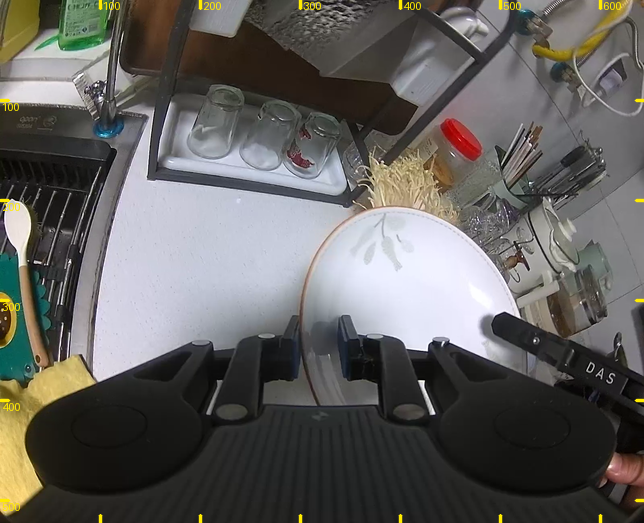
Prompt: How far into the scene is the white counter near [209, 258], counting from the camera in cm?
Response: ~30.8 cm

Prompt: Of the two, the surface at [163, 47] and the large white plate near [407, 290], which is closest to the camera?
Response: The large white plate near [407, 290]

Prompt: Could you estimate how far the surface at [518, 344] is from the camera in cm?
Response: ~17.5 cm

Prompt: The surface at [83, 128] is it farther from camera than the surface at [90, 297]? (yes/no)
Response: Yes

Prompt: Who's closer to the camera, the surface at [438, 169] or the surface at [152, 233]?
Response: The surface at [152, 233]

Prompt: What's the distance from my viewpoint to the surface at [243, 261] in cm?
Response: ~32.7 cm

